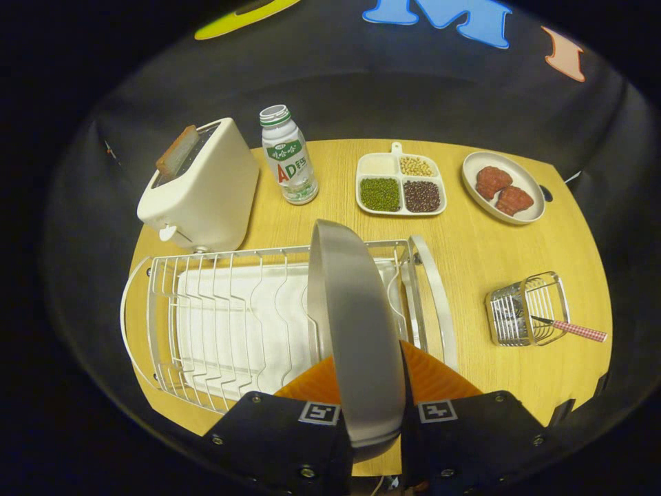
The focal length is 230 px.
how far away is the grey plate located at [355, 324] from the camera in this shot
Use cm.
Looks like 8.3 cm.

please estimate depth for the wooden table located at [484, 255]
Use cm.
Maybe 31.0 cm.

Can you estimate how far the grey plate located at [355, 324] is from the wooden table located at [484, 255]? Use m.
roughly 0.333 m

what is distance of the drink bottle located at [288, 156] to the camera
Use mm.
I'd say 288 mm.

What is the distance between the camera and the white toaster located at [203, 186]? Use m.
Approximately 0.250 m.

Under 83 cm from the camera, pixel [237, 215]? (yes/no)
Yes

